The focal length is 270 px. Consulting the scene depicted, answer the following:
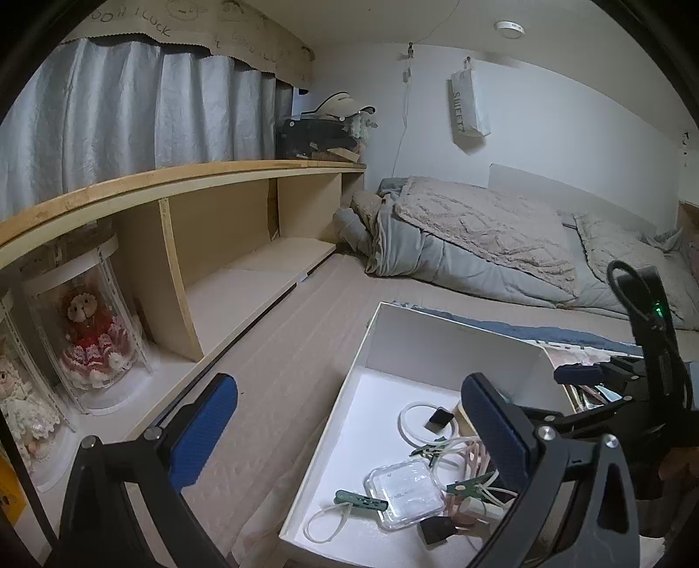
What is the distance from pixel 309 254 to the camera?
2.701ft

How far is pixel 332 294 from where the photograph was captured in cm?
65.0

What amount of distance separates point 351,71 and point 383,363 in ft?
4.147

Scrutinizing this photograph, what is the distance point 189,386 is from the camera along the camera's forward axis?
1.150 ft

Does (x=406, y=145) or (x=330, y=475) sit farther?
(x=406, y=145)

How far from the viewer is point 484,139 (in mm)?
903

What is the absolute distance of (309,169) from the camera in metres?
0.618

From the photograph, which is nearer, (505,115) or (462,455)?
(462,455)

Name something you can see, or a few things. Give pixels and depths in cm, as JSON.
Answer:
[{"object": "grey quilt", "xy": [472, 245], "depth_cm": 73.2}, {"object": "mattress", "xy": [280, 345], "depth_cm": 46.3}]

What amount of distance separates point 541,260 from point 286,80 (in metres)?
1.188

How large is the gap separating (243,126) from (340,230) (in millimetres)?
511

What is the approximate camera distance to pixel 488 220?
2.501 ft

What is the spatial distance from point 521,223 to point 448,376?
28.68 inches

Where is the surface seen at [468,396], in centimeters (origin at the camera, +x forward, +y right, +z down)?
(10.0, 5.1, 4.1)

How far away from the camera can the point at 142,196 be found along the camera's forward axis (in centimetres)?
22.1

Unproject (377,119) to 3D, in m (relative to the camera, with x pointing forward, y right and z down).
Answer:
(1.006, 0.137, -0.808)

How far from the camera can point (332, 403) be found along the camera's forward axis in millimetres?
355

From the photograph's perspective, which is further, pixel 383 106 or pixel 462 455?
pixel 383 106
